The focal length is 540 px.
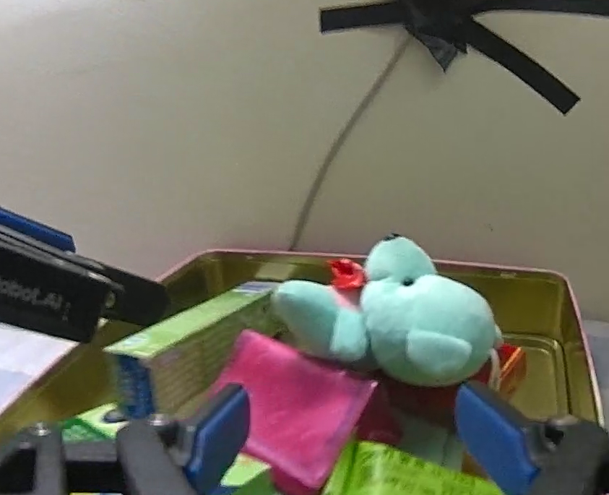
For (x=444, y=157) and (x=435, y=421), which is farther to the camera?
(x=444, y=157)

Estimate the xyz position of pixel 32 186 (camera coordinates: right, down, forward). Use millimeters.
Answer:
(-270, -63, 485)

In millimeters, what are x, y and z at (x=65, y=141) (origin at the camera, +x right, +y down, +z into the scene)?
(-221, -98, 457)

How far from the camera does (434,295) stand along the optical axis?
0.24m

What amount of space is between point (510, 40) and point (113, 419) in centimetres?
35.3

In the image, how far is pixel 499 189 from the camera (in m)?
0.39

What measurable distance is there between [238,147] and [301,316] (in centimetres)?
19.9

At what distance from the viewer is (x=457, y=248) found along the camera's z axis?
41.5cm

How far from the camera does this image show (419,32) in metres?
0.35

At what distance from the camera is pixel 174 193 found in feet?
1.49

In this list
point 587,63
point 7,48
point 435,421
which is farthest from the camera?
point 7,48

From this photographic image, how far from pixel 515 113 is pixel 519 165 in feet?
0.13

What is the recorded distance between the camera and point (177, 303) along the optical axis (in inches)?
16.74

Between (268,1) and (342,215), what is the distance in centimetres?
17.7

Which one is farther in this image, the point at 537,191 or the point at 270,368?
the point at 537,191

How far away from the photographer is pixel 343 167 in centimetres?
41.1

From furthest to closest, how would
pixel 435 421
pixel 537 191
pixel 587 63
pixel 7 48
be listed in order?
pixel 7 48, pixel 537 191, pixel 587 63, pixel 435 421

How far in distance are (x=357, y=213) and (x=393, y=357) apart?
0.20 m

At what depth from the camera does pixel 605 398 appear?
1.043 feet

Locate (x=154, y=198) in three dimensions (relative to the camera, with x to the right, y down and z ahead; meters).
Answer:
(-0.131, -0.043, 0.459)

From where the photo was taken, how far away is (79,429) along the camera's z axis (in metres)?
0.26

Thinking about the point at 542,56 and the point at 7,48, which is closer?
the point at 542,56

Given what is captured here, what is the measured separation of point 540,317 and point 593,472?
0.33 meters
